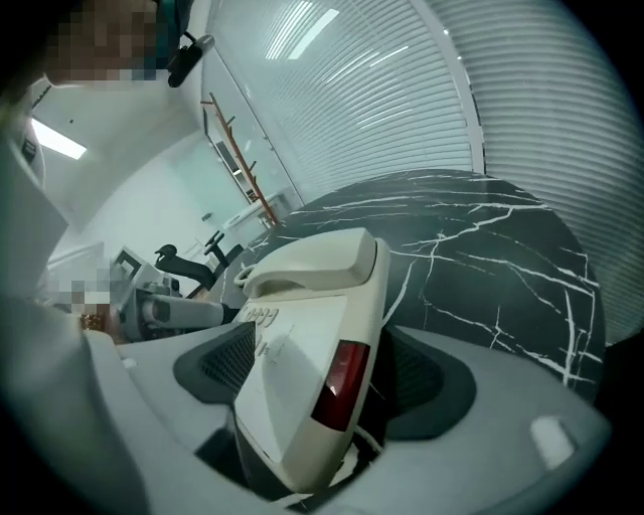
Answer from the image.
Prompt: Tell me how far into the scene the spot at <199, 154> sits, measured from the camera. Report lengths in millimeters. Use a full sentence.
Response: The camera is separated from the spot at <199, 154> by 1966mm.

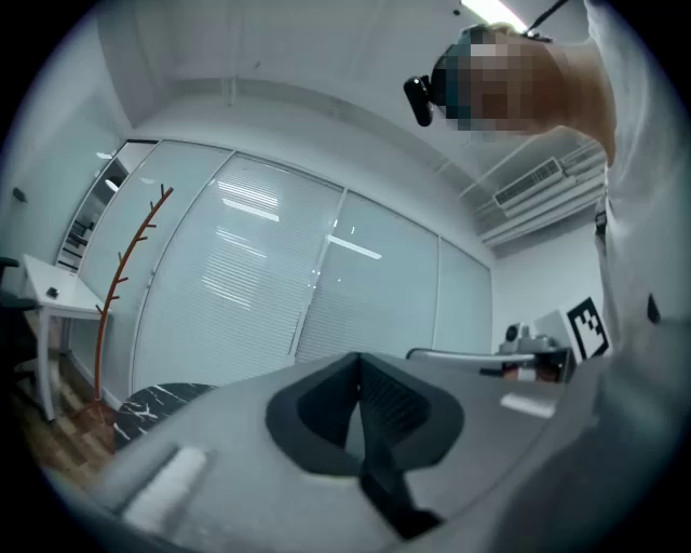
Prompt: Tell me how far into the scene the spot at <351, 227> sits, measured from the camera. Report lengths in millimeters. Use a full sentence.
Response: The camera is separated from the spot at <351, 227> by 1373mm.

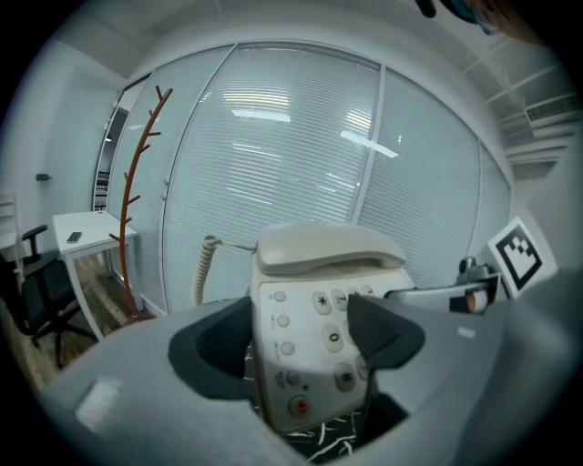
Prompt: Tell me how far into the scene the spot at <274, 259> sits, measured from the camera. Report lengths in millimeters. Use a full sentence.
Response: The camera is separated from the spot at <274, 259> by 91mm.

